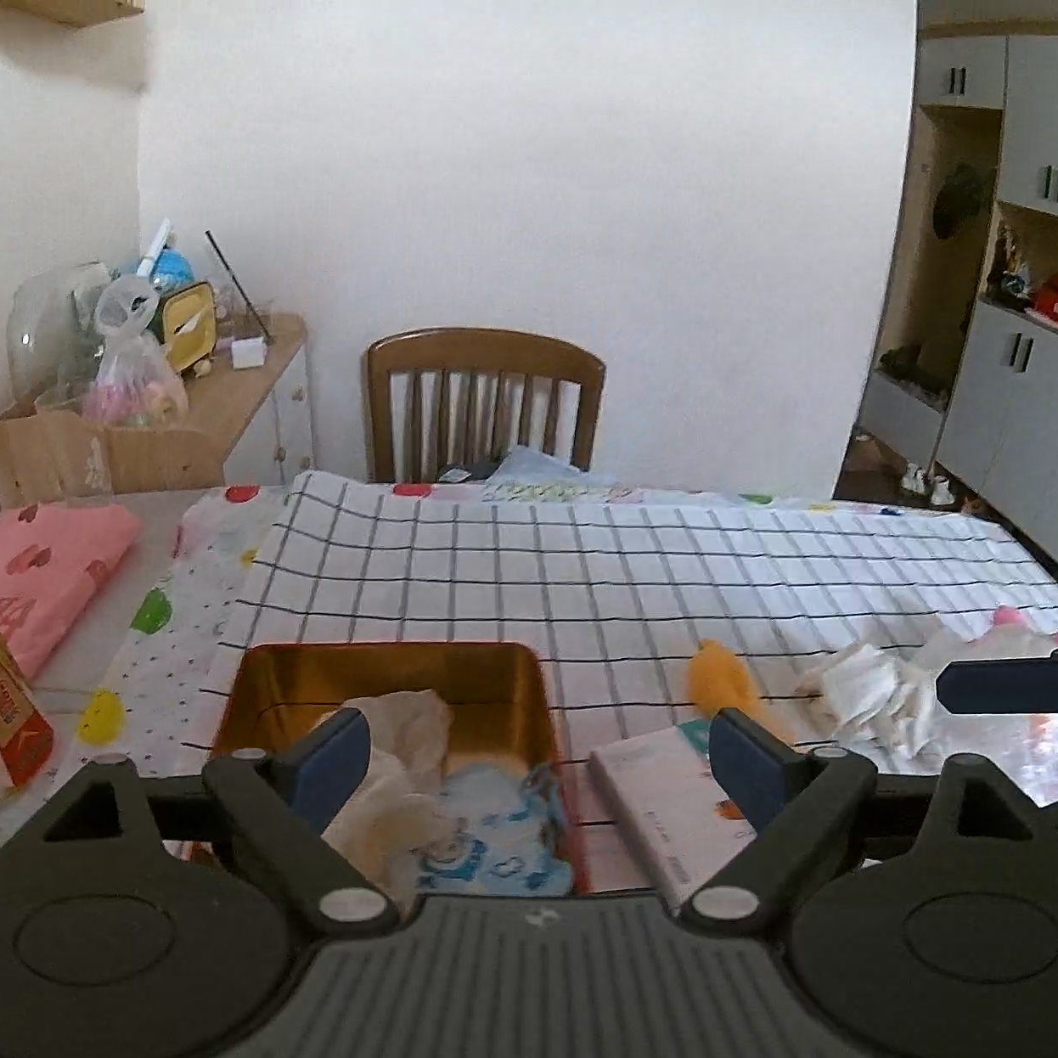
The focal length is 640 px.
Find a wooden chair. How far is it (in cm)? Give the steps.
Position in the image: (482, 398)
Edges: (364, 408), (601, 397)
Size in the image = √((601 − 364)² + (408 − 397)²) = 237 px
Physical size ≈ 45.8 cm
Distance = focal length × physical size / size in the image = 640 × 45.8 / 237 = 123.7 cm
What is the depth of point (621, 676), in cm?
45.6
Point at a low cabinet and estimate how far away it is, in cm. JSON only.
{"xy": [259, 398], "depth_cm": 81.8}
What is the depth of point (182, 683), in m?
0.406
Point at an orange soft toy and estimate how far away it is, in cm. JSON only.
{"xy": [721, 679], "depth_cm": 41.5}
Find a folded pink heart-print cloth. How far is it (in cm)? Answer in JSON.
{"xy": [54, 559], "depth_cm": 47.0}
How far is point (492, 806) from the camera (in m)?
0.338
